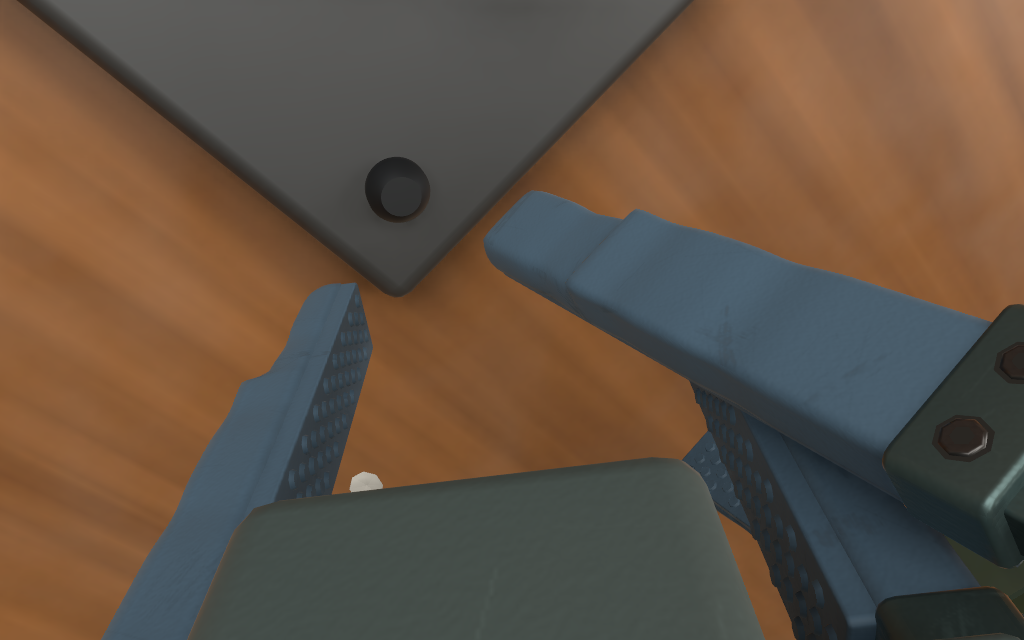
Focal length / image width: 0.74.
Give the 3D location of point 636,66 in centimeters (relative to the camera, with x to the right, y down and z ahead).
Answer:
(3.5, -7.2, 21.7)

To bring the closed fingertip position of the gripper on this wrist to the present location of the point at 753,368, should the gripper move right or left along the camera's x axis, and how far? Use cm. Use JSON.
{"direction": "right", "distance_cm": 2.9}

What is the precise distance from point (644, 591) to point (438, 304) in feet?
0.64

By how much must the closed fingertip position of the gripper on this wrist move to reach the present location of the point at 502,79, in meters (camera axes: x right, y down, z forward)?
(-0.002, -0.055, 0.024)

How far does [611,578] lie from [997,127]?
28.5 centimetres

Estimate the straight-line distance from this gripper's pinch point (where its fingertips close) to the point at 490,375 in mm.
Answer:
82

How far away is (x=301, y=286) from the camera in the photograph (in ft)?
0.71

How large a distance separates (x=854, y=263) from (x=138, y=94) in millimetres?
229

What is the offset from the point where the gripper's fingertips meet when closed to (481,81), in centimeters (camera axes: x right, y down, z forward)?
(-0.7, -5.4, 2.3)

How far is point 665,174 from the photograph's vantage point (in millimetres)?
234

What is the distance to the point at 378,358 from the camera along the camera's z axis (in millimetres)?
233

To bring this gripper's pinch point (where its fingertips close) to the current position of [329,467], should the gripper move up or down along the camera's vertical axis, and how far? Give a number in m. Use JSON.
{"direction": "down", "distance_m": 0.030}

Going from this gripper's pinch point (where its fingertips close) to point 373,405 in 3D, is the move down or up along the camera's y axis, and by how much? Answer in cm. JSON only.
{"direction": "down", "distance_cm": 3.2}

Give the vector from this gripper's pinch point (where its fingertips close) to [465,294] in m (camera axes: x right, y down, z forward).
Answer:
(-0.014, -0.003, 0.064)

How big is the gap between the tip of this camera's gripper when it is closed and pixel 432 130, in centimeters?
5.3

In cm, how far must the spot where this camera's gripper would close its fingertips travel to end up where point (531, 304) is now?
7.2

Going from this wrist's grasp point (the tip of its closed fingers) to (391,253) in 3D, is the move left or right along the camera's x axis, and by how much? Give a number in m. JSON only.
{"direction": "left", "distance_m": 0.032}

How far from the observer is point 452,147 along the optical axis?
196 mm

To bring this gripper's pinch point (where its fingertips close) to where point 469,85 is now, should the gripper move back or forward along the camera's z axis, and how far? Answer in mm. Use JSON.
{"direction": "forward", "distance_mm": 22}

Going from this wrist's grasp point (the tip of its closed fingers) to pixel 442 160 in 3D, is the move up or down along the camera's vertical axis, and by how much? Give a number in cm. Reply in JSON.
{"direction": "up", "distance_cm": 3.6}
